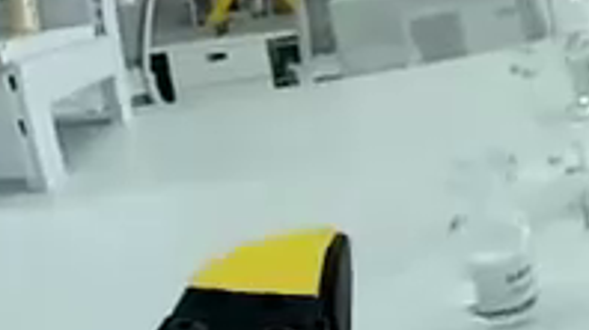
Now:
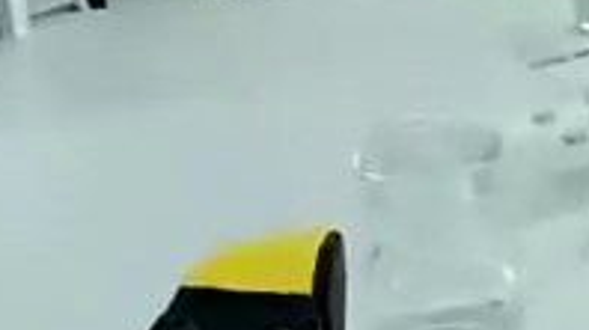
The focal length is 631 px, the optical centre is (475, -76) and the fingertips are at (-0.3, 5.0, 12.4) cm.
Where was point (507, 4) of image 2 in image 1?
[538, 88]
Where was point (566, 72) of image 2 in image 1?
[573, 132]
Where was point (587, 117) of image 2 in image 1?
[577, 160]
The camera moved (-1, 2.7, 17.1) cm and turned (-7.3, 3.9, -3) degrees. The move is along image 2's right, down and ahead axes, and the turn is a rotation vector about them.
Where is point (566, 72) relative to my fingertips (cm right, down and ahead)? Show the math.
In image 1: (573, 132)
Lens distortion: small
Corrected for the turn = (573, 132) rotated by (7.3, -3.9, 3) degrees = (518, 48)
Disparity in x = 518 - 566 = -48 px
Pixels from centre = 518 - 475 = 43 px
Depth = (focal length * move right - pixels from centre * move ahead) / disparity = (631 * (-1) - 43 * 17.1) / (-48) = (-631 - 735.3) / (-48) = -1366.3 / (-48) = 28.5 cm
Right of the camera ≈ 4.2 cm
Down from the camera ≈ 6.9 cm
From the fingertips = (right, down, depth) - fingertips = (4.2, 6.9, 28.5) - (-0.3, 5.0, 12.4) = (4.5, 1.9, 16.1) cm
Is that point where the fingertips would close? no
